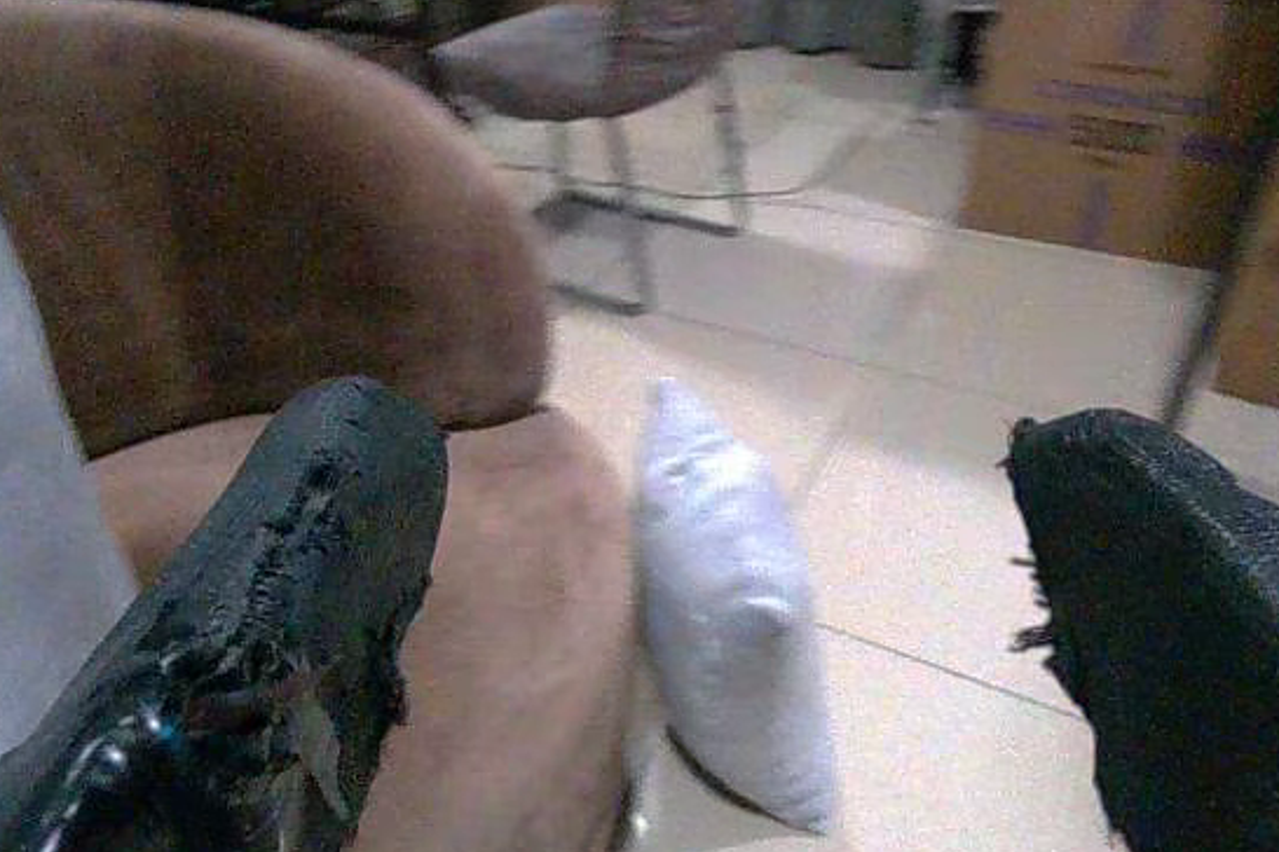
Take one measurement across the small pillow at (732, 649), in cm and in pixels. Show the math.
Real size ≈ 38.3 cm
Edge pixels: (697, 399), (755, 804)
Apparent size = √((755 - 697)² + (804 - 399)²) = 409 px
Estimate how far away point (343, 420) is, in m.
0.083
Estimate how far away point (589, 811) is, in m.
0.690
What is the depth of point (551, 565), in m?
0.688
